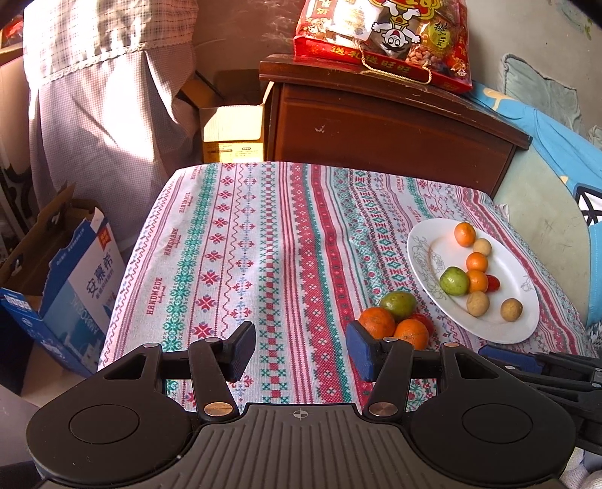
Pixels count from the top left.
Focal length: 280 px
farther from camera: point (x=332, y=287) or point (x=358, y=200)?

point (x=358, y=200)

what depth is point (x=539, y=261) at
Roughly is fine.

13 inches

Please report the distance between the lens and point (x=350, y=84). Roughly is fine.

13 inches

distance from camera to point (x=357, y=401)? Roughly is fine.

8 inches

